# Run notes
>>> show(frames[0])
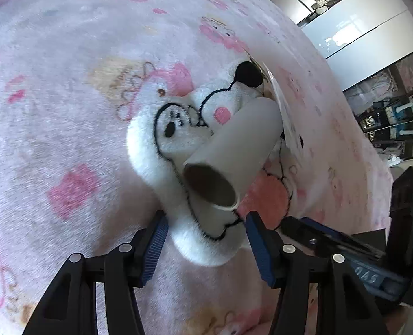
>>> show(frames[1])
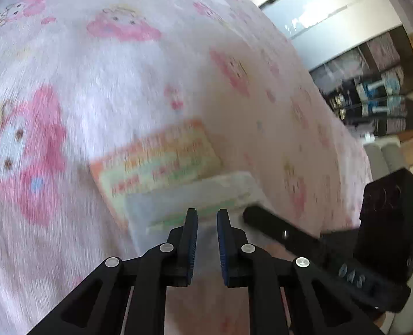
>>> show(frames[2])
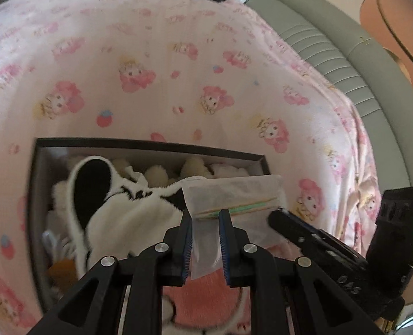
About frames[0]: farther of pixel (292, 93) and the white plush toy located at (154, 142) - Pixel (292, 93)
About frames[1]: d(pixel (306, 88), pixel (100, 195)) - 0.70 meters
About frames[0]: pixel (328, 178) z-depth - 0.26 meters
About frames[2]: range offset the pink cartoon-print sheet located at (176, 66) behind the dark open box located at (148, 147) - 0.20 meters
